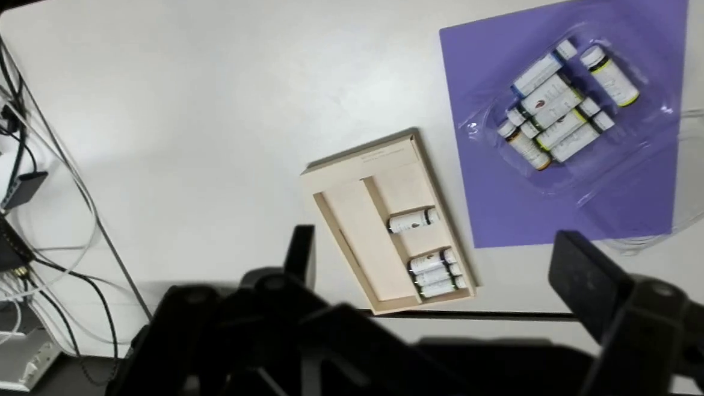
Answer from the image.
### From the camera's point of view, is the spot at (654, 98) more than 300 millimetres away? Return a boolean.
true

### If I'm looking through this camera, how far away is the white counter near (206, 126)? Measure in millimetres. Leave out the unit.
697

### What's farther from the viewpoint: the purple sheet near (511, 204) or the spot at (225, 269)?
spot at (225, 269)

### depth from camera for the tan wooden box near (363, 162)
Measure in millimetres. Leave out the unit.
625

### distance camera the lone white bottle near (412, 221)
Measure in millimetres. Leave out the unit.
659

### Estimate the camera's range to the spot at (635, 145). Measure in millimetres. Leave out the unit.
548

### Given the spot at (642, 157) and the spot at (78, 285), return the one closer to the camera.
spot at (642, 157)

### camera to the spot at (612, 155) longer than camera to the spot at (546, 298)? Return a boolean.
false

